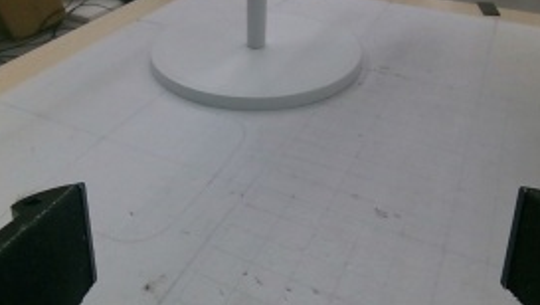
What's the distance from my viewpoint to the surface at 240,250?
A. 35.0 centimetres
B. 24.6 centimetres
B
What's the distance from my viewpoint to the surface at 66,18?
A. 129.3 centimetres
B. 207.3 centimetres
B
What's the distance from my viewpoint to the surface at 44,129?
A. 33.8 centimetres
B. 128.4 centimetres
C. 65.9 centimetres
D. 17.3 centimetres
A
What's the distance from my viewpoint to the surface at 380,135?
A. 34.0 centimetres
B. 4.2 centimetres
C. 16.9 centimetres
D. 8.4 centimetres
A
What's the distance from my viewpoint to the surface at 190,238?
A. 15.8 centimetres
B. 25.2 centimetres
B
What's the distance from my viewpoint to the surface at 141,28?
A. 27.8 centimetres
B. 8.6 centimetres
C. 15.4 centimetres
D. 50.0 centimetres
D
